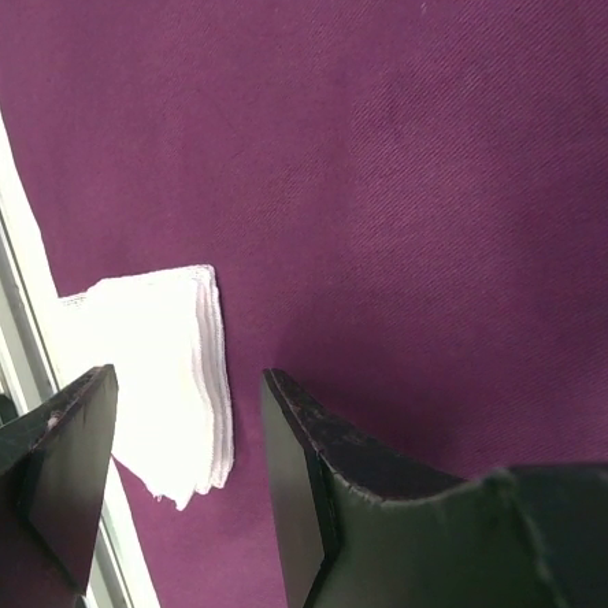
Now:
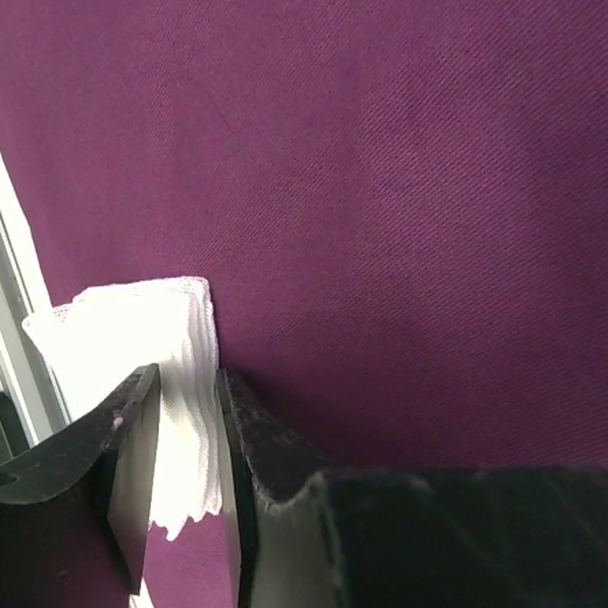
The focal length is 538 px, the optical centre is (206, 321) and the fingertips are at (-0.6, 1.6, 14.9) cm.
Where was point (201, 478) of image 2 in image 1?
[210, 450]
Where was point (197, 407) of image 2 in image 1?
[203, 383]
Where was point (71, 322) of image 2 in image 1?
[86, 310]
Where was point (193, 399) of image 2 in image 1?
[200, 376]
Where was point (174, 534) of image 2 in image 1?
[182, 507]
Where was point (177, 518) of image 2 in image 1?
[184, 491]
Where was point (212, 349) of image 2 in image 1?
[218, 330]
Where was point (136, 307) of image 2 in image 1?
[146, 295]
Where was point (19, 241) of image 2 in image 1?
[26, 247]
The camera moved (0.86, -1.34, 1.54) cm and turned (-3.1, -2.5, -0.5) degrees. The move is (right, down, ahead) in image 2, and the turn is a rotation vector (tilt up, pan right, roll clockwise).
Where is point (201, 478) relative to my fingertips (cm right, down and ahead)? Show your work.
In image 1: (210, 450)
Lens distortion: small
With the camera's turn undone = (210, 450) rotated by (3.1, 2.5, 0.5) degrees = (232, 420)
Shift in y = 420 - 478 = -58 px
Pixels from centre = 420 - 321 = 99 px
Depth = (focal length * move down - pixels from centre * move ahead) / shift = (538 * (-1.34) - 99 * 1.54) / (-58) = (-720.92 - 152.46) / (-58) = -873.38 / (-58) = 15.1 cm
Right of the camera = (x - centre x) * depth / focal length = (201 - 206) * 15.1 / 538 = -0.1 cm
Down from the camera = (y - centre y) * depth / focal length = (478 - 321) * 15.1 / 538 = 4.4 cm
Offset = (right, down, depth) - fingertips = (-0.1, 4.4, 15.1) - (-0.6, 1.6, 14.9) = (0.5, 2.8, 0.2) cm
Between the fingers? no
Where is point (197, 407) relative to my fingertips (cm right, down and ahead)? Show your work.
In image 1: (203, 383)
Lens distortion: small
With the camera's turn undone = (203, 383) rotated by (3.1, 2.5, 0.5) degrees = (226, 354)
Shift in y = 354 - 407 = -53 px
Pixels from centre = 354 - 321 = 33 px
Depth = (focal length * move down - pixels from centre * move ahead) / shift = (538 * (-1.34) - 33 * 1.54) / (-53) = (-720.92 - 50.82) / (-53) = -771.74 / (-53) = 14.6 cm
Right of the camera = (x - centre x) * depth / focal length = (197 - 206) * 14.6 / 538 = -0.2 cm
Down from the camera = (y - centre y) * depth / focal length = (407 - 321) * 14.6 / 538 = 2.3 cm
Offset = (right, down, depth) - fingertips = (-0.2, 2.3, 14.6) - (-0.6, 1.6, 14.9) = (0.4, 0.7, -0.3) cm
Between the fingers? yes
